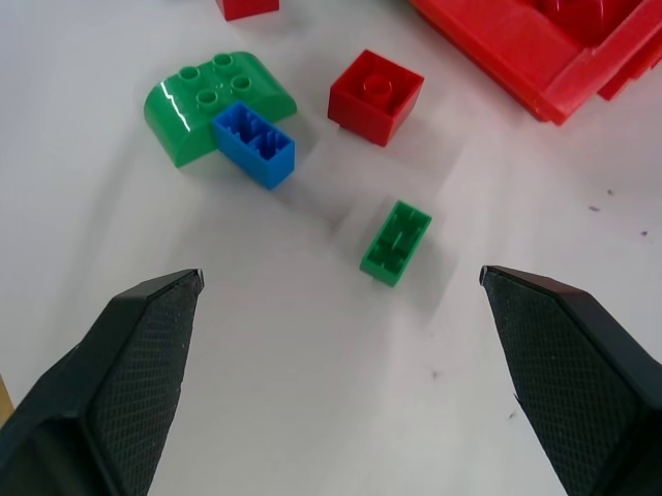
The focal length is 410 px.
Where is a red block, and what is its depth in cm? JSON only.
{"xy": [373, 97], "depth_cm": 17.7}
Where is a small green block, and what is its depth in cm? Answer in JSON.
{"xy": [389, 253], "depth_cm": 15.8}
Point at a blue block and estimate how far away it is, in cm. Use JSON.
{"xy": [249, 140], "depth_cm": 17.4}
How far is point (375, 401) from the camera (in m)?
0.148
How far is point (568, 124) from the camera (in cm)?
21.0
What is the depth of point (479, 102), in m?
0.212
